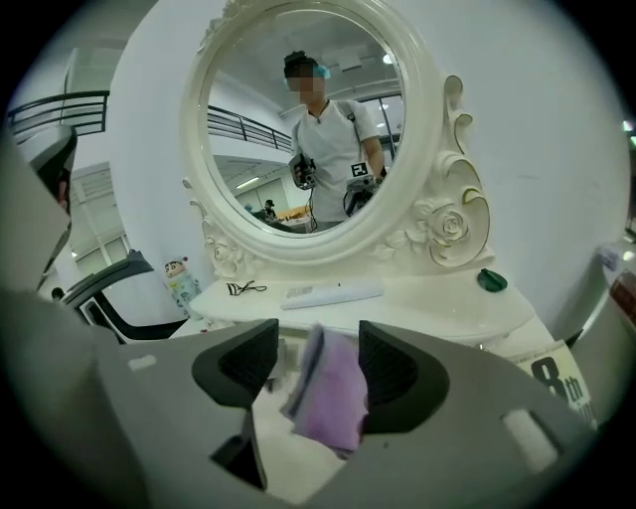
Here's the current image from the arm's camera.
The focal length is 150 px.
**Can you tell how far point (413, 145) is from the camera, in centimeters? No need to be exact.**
About 17 cm from the camera.

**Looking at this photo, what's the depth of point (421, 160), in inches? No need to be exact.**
About 7 in.

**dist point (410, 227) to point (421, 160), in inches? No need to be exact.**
About 4 in, straight-line.

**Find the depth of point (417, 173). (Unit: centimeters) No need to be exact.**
Depth: 18 cm.

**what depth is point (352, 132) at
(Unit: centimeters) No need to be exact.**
Maybe 60 cm.

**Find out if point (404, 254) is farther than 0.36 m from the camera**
no

